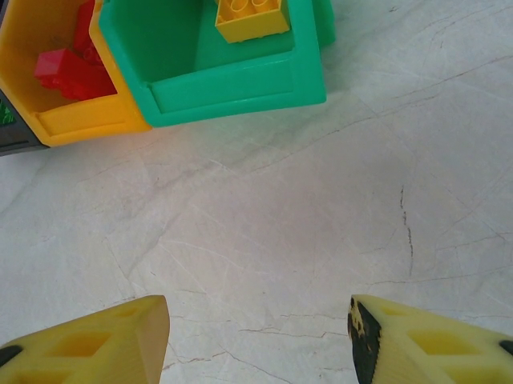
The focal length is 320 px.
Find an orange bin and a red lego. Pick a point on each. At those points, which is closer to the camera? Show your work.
Orange bin: pixel (38, 27), depth ≈ 25.8 cm
Red lego: pixel (62, 71), depth ≈ 21.7 cm
Compare the depths: 21.7 < 25.8
Closer: red lego
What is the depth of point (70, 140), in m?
0.254
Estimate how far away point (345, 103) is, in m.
0.188
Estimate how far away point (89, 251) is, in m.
0.259
